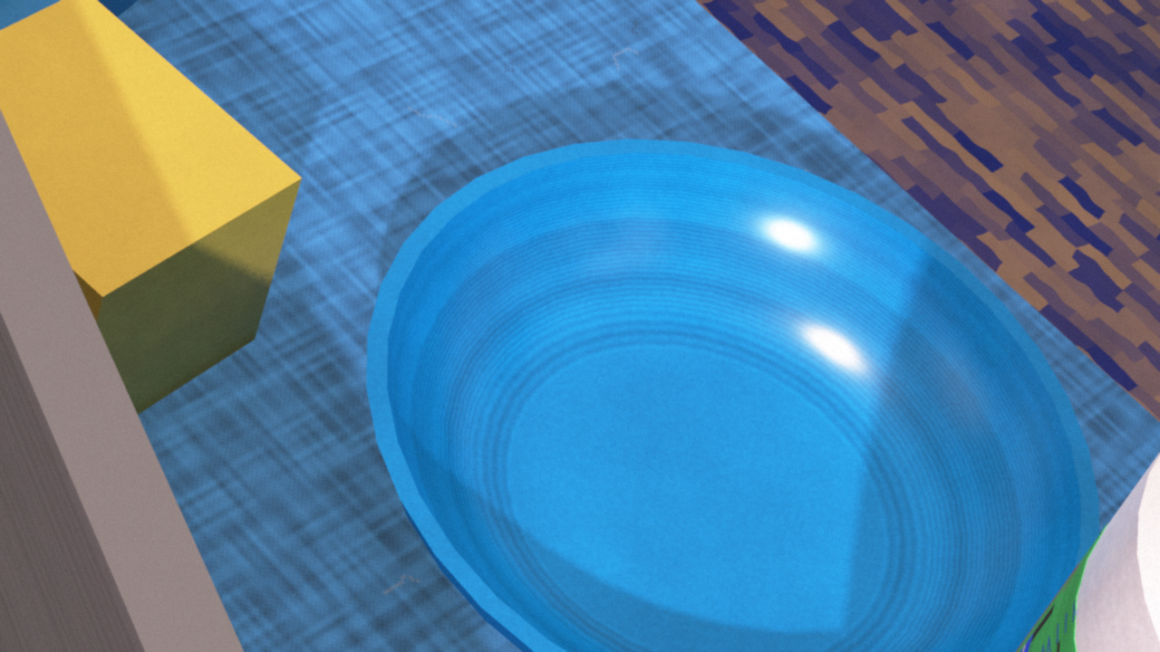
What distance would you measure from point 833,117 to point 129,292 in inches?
62.34

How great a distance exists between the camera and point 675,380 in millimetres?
415

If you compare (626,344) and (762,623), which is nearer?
(762,623)

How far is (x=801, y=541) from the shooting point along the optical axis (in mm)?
401

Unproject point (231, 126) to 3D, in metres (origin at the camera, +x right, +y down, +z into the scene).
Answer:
(-0.050, -0.029, 0.378)

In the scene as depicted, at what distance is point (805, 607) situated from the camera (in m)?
0.393

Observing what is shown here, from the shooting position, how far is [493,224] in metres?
0.405

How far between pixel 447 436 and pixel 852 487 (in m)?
0.067

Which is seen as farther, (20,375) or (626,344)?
(626,344)

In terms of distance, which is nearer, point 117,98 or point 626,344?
point 117,98

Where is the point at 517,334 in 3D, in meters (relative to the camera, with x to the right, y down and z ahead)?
(-0.010, 0.001, 0.408)

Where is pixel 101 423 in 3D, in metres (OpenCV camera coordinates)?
(-0.053, 0.011, 0.289)

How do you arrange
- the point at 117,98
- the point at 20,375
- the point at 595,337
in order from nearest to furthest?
1. the point at 20,375
2. the point at 117,98
3. the point at 595,337

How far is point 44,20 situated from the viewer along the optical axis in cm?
38.2

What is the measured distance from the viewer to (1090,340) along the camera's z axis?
183.5cm

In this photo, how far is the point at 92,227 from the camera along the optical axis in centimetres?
35.9

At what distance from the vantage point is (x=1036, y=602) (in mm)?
386

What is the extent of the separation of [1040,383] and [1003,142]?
1.566 meters

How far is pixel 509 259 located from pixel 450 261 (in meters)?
0.014

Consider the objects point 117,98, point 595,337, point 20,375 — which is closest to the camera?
point 20,375

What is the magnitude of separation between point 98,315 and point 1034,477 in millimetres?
146

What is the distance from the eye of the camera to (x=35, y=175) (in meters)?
0.362

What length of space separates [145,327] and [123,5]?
87mm
